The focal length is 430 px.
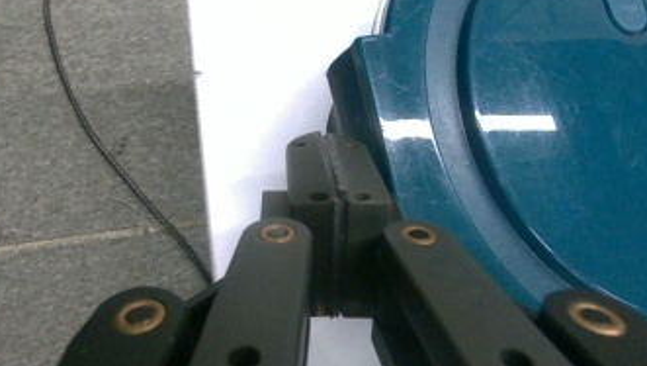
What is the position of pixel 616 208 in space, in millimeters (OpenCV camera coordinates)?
(72, 6, 109)

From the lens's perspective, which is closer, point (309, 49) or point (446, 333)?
point (446, 333)

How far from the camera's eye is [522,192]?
104 millimetres

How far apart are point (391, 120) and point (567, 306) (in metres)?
0.053

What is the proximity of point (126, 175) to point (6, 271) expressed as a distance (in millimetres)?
247

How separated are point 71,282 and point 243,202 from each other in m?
0.694

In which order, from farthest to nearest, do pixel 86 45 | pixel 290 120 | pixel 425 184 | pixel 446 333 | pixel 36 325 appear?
pixel 86 45 → pixel 36 325 → pixel 290 120 → pixel 425 184 → pixel 446 333

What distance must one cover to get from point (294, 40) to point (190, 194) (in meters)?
0.656

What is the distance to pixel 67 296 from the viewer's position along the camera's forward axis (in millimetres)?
687

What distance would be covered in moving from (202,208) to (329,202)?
0.727 meters

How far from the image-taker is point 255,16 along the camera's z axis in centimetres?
16.4

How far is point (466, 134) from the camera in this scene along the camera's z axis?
105mm

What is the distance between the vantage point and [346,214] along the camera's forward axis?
0.084m

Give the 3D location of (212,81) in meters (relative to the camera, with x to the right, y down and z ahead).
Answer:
(-0.042, -0.038, 0.156)

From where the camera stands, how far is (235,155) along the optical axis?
0.500ft

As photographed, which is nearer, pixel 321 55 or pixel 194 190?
pixel 321 55

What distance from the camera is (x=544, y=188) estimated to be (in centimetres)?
10.6

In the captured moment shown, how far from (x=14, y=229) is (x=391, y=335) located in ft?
2.675

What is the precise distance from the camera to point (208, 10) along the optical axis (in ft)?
0.529

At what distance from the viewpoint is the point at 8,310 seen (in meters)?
0.662

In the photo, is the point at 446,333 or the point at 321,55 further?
the point at 321,55

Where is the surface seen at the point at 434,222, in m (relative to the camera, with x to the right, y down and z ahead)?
(0.025, 0.009, 0.100)

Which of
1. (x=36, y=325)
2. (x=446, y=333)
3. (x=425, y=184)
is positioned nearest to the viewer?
(x=446, y=333)
